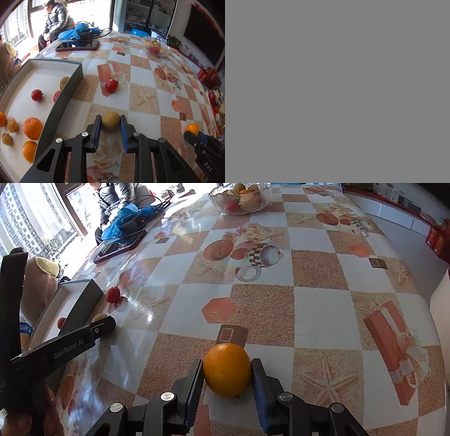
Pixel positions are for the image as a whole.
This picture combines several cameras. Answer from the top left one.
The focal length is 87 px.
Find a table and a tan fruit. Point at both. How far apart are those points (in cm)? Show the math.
Table: pixel (142, 78), depth ≈ 19.0 cm
Tan fruit: pixel (111, 122), depth ≈ 10.7 cm
Gap across the image ≈ 10.4 cm
Depth gap = 19.0 − 10.7 = 8.3 cm
Total distance = √(gap across the image² + depth gap²) = √(10.4² + 8.3²) = 13.3 cm
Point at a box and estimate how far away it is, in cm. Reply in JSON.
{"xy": [67, 90], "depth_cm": 12.6}
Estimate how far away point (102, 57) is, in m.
0.223
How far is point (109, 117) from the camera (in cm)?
10.9
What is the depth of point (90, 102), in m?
0.144
